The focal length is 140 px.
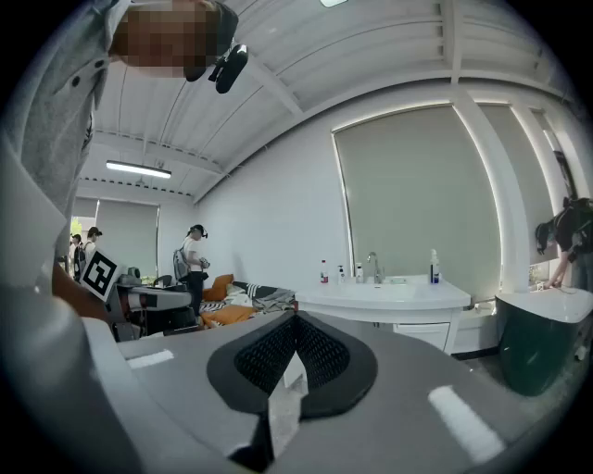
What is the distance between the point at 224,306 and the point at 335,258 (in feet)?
4.438

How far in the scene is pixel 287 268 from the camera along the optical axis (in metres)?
1.586

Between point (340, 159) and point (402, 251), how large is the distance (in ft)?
3.883

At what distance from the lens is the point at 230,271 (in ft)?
7.475

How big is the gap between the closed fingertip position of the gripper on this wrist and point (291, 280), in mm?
1505

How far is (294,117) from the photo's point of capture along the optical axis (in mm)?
1387

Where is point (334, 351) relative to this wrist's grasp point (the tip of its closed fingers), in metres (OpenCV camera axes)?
(0.027, 0.009, -0.043)

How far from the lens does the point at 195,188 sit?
3.055m

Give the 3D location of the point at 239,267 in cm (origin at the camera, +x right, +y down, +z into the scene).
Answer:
(-91.8, 45.4, 212.5)

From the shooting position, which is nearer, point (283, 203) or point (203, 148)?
point (283, 203)

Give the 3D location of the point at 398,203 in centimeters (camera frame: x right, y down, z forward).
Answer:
(95.1, -33.3, 111.7)

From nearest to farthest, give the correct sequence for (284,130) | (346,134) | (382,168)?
(382,168) → (346,134) → (284,130)

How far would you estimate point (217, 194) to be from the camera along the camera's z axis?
9.085 feet

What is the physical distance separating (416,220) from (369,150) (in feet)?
2.892

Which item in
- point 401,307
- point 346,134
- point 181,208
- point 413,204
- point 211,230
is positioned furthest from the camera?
point 181,208

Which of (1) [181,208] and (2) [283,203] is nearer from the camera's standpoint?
(2) [283,203]

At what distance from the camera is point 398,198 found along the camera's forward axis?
43.94 inches

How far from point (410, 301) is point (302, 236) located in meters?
1.130

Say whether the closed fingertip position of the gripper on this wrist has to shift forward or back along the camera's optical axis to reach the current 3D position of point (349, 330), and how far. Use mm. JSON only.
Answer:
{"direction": "back", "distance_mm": 34}

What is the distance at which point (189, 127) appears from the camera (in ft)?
4.509

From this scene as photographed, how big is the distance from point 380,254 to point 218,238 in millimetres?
2742

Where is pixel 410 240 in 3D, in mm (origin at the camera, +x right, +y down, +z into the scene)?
(1015, 13, 1057)

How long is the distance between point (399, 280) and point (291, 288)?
108.9 cm

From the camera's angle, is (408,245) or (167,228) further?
(167,228)

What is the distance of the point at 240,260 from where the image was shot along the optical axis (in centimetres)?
211.7

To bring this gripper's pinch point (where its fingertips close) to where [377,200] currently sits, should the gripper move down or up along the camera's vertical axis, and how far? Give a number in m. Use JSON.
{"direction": "up", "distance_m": 0.428}

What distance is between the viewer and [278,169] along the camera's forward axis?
1.767m
